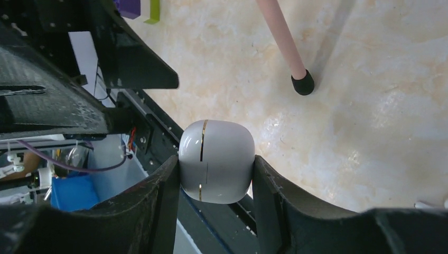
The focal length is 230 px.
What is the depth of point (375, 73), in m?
0.198
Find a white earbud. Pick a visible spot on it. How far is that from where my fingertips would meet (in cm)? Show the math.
Where the fingertips would meet: at (218, 160), depth ≈ 14.9 cm
White earbud: at (216, 147), depth ≈ 12.4 cm
Ahead = object depth − fingertip depth = 12.4 − 14.9 = -2.5 cm
Right of the fingertips ≈ 0.0 cm
Down from the fingertips ≈ -1.0 cm
Straight-line distance = √(ahead² + right² + down²) = √((-2.5)² + 0.0² + (-1.0)²) = 2.7 cm
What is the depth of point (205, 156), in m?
0.124
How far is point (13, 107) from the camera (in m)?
0.123
